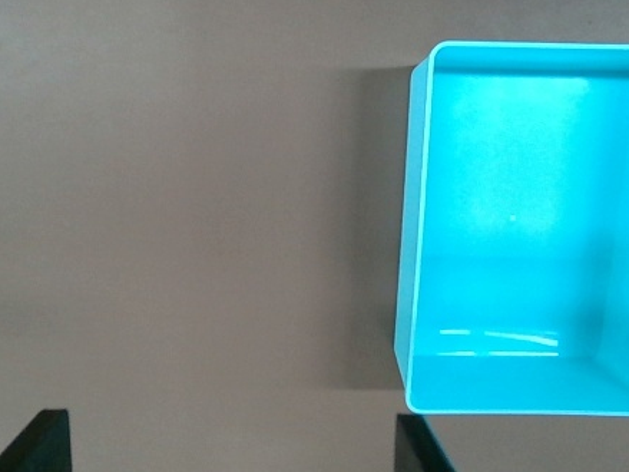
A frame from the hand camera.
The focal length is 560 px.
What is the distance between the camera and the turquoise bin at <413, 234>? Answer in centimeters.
roughly 50.8 centimetres
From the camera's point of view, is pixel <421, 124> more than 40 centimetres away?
yes
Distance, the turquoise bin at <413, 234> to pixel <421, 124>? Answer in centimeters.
roughly 9.8 centimetres
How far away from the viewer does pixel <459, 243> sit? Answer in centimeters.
roughly 57.9 centimetres
